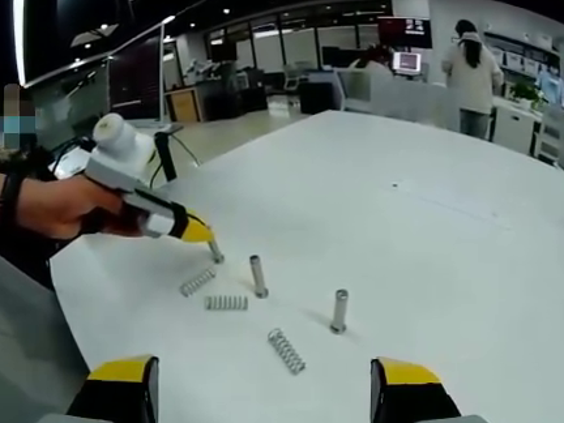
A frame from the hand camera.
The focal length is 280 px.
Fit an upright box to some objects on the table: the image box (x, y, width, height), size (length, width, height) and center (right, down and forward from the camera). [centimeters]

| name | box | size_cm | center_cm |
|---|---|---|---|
| metal bolt | [330, 290, 19, 44] | [1.4, 1.1, 5.6] | [5.8, 10.1, 25.8] |

